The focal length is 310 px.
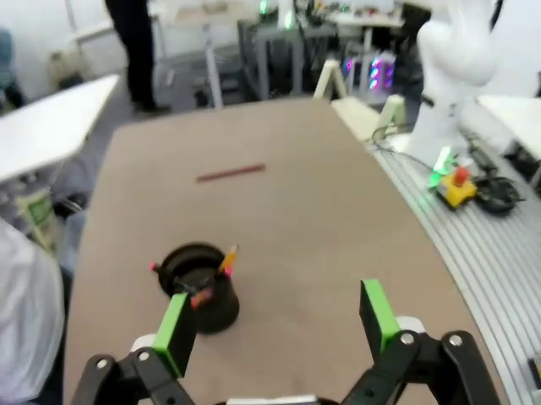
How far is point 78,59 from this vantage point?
296.8 cm

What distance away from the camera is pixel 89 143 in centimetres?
245.6

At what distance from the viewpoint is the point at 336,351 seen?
1.177 ft

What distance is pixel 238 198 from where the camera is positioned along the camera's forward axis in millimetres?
551

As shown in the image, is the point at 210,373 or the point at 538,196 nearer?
the point at 210,373

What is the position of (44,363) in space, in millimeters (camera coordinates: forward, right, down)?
(408, -430, 291)

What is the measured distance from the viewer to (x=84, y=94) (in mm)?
984

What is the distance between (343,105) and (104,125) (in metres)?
2.476

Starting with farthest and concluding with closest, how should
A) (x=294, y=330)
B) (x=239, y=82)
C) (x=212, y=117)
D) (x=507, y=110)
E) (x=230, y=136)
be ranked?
1. (x=239, y=82)
2. (x=507, y=110)
3. (x=212, y=117)
4. (x=230, y=136)
5. (x=294, y=330)

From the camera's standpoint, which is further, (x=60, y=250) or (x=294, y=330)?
(x=60, y=250)

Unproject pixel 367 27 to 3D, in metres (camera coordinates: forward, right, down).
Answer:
(2.164, 0.790, -1.518)

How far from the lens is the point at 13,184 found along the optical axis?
2139mm

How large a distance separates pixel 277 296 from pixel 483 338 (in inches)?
17.01

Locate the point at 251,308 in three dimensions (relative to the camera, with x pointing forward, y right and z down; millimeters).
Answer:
(405, -29, 136)

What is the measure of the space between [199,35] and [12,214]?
3078mm

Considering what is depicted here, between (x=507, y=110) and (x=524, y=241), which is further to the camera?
(x=507, y=110)

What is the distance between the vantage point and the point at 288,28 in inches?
78.20

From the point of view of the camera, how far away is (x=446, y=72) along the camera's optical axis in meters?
0.597

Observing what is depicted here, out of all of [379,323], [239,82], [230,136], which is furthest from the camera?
[239,82]

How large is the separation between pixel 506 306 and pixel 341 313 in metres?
0.430

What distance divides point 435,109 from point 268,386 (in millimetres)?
705

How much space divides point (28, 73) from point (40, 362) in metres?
4.557

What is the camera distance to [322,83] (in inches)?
46.59
